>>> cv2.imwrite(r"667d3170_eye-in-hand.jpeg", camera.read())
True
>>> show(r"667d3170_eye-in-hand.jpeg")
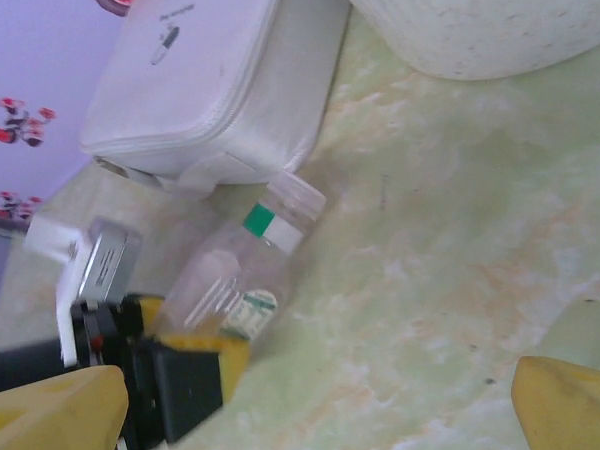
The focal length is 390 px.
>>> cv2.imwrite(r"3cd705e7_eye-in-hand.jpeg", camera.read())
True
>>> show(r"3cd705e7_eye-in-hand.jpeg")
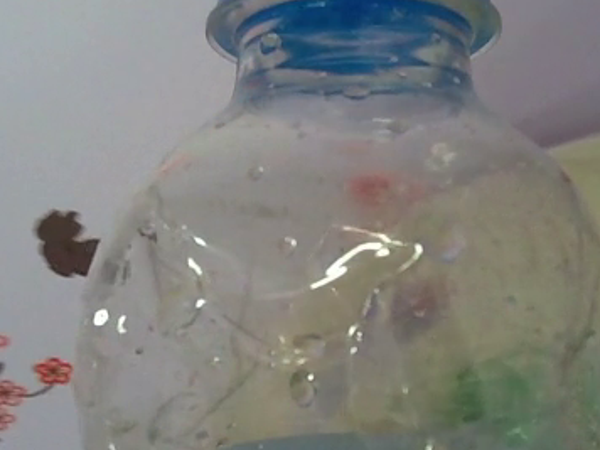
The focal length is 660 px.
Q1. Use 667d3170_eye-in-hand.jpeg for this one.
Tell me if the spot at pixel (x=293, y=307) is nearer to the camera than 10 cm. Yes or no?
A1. no

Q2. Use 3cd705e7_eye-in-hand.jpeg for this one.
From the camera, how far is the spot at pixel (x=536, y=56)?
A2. 30.9 cm

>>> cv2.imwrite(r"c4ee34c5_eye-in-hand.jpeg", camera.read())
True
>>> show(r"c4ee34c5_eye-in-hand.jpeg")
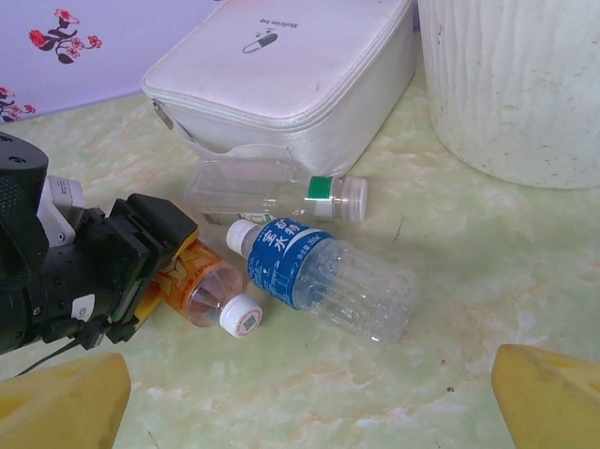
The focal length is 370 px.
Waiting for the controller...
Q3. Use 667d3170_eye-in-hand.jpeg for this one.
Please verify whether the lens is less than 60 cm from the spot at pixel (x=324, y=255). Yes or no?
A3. yes

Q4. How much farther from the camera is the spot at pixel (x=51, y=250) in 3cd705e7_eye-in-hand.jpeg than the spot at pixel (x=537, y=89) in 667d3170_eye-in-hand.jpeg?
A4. 11.0 cm

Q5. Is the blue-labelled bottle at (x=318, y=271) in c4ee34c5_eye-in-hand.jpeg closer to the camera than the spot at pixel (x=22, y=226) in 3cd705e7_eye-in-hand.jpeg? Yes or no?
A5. yes

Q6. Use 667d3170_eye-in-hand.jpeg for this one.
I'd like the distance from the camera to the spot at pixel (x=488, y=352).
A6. 20.1 cm

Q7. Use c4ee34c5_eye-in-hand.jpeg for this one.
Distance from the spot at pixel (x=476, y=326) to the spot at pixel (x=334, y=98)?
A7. 21.2 cm

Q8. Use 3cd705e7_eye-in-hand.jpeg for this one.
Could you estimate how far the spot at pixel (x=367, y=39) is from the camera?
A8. 8.7 cm

